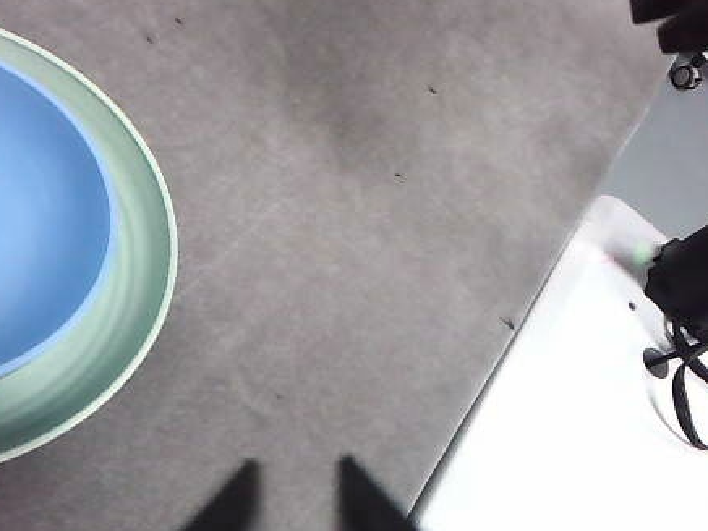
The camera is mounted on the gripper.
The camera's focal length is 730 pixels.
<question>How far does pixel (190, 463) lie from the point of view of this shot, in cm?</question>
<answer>around 30.0 centimeters</answer>
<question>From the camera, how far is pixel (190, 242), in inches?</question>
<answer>around 13.7 inches</answer>
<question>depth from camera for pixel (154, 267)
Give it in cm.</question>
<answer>around 29.7 centimeters</answer>
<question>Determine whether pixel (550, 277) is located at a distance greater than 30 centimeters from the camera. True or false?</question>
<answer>true</answer>
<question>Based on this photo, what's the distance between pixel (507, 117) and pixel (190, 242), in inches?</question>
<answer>around 10.2 inches</answer>
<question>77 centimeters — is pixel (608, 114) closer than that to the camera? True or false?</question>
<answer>true</answer>
